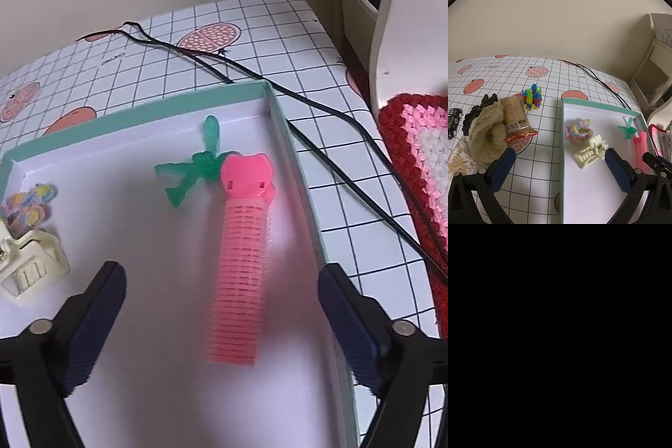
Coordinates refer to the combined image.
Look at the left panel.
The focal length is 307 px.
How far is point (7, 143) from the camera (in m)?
0.283
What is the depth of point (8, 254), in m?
0.146
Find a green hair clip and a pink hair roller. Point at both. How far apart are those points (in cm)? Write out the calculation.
Green hair clip: pixel (194, 170), depth ≈ 19.0 cm
Pink hair roller: pixel (244, 255), depth ≈ 13.8 cm
Difference across the image ≈ 4.9 cm
Depth difference = 19.0 - 13.8 = 5.2 cm
Straight-line distance = √(difference across the image² + depth difference²) = √(4.9² + 5.2²) = 7.1 cm
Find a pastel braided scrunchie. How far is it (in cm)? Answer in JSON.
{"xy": [28, 208], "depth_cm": 18.6}
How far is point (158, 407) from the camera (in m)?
0.124
